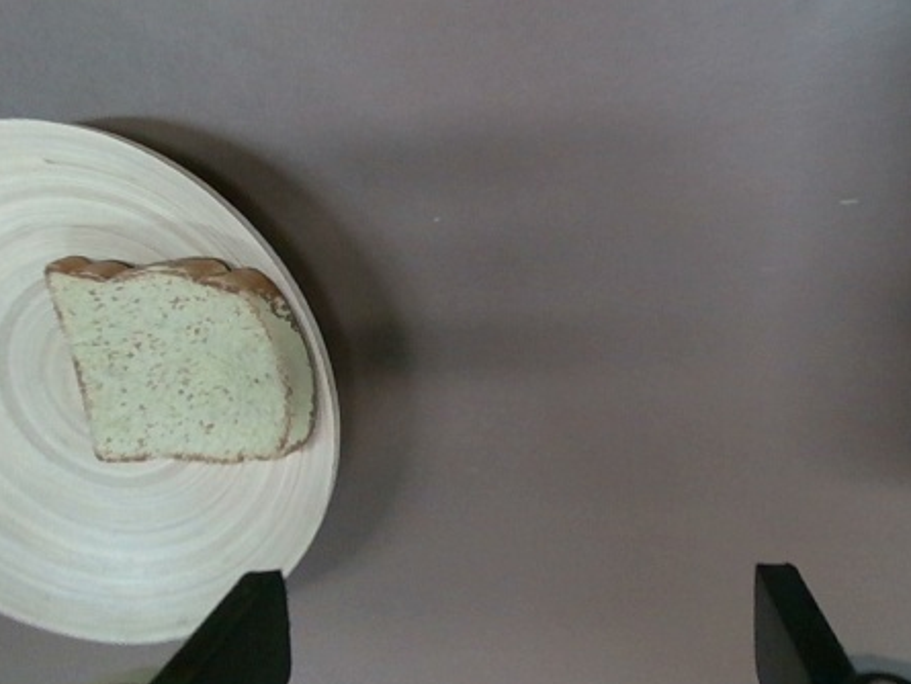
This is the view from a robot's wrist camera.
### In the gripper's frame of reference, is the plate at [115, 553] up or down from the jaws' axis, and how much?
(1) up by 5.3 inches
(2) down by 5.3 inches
(2)

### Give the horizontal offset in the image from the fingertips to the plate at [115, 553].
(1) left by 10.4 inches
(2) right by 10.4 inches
(1)

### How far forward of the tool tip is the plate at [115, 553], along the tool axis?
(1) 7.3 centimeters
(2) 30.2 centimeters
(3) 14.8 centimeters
(2)

